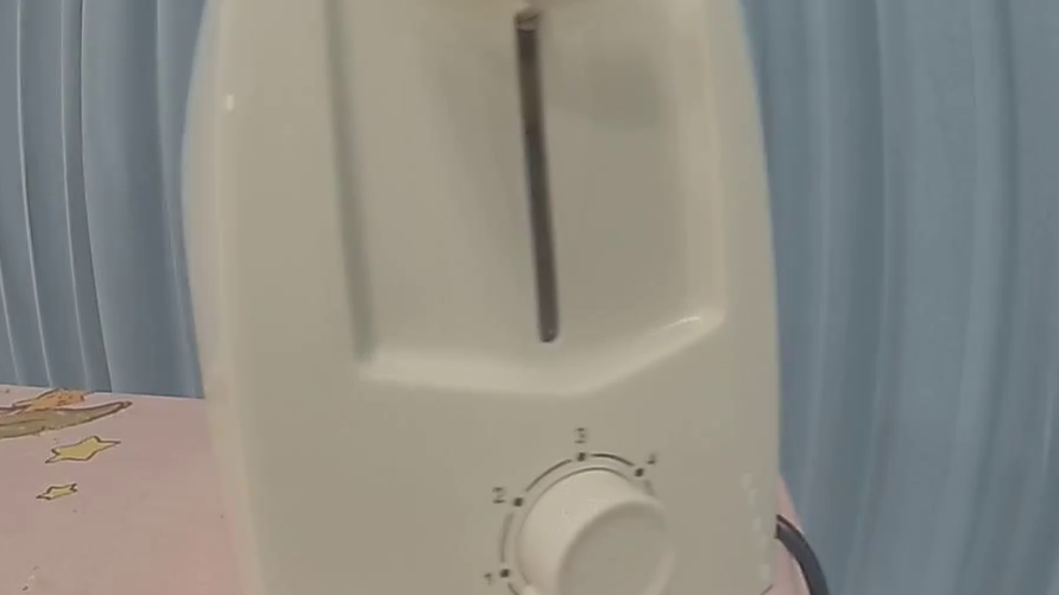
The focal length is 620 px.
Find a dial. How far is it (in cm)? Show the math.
Position in the image: (593, 549)
Opposite edges: (508, 556), (672, 548)
Apparent span = √((672 − 508)² + (556 − 548)²) = 164 px
True span ≈ 3.1 cm
Distance from the camera = focal length × true span / apparent span = 620 × 3.1 / 164 = 11.7 cm
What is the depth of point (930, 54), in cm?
59.6
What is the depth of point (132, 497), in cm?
23.8
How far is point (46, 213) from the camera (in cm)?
107.2
